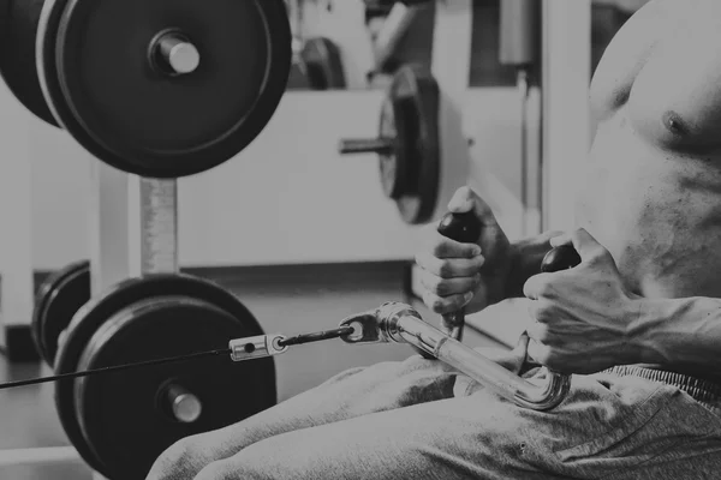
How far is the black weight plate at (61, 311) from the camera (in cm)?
309.2
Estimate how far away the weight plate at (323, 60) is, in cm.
558.0
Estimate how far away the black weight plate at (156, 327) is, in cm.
237.3
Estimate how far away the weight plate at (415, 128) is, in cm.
389.2
